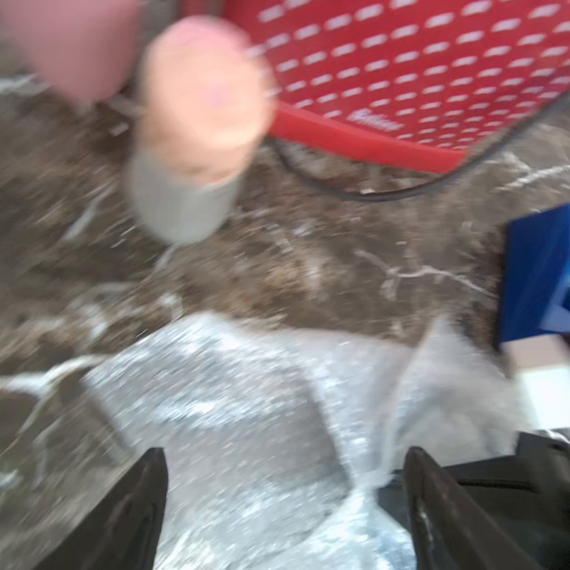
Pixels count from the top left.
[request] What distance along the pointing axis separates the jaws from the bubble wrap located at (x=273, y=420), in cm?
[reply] 9.9cm or so.
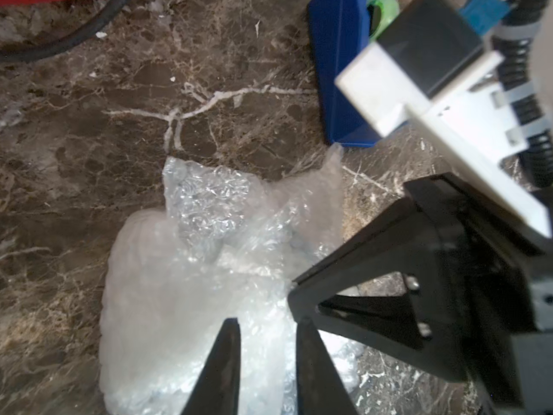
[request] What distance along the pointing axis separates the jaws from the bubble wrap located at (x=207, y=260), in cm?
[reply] 5.3cm or so.
